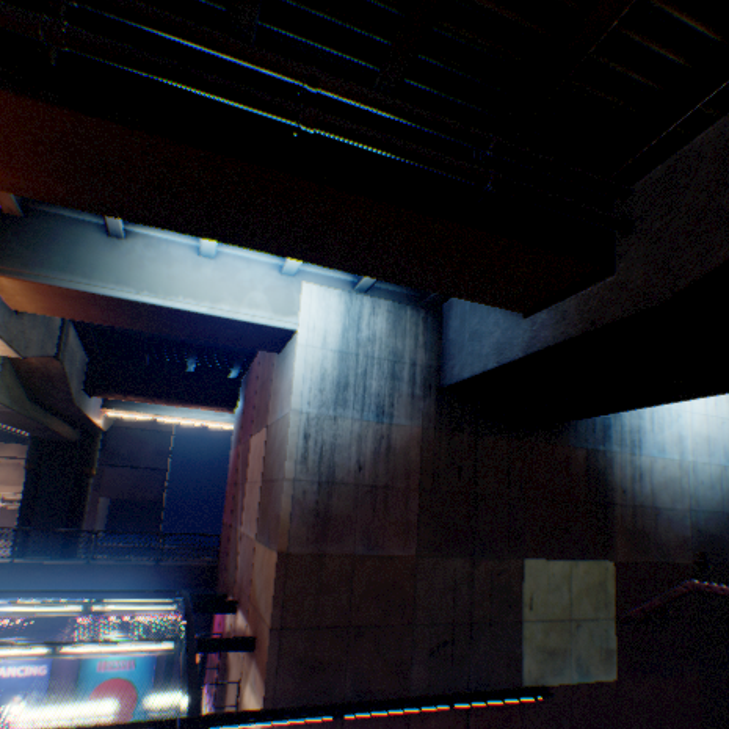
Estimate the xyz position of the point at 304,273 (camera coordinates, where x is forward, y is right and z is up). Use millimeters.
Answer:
(11908, -1370, 2045)

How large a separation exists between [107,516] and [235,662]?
35.9 meters

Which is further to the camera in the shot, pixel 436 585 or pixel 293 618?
pixel 436 585

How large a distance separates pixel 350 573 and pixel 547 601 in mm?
5388

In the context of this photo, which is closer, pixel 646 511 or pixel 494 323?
pixel 494 323

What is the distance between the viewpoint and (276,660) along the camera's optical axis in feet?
31.6

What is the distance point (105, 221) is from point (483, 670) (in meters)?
12.6

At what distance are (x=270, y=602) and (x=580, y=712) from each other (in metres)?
8.44

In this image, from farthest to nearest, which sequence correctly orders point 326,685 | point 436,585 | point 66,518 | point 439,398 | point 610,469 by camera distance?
point 66,518
point 610,469
point 439,398
point 436,585
point 326,685

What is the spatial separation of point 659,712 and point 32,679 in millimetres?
20580

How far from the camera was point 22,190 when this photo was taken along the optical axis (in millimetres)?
6904

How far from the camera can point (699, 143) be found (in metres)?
6.78

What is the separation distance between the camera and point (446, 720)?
10502mm

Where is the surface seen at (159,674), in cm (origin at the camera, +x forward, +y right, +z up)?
(1879, -806, -1223)

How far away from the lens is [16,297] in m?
10.7

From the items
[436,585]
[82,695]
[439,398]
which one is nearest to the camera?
[436,585]

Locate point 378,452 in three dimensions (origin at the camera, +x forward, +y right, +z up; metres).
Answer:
(11.45, 0.33, -2.07)

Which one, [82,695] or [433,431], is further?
[82,695]

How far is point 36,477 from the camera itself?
27.0 meters

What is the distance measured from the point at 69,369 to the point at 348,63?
48.3 ft

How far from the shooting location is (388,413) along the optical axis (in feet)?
38.6

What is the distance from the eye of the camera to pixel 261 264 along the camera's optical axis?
11.6 m

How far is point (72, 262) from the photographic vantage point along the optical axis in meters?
10.2
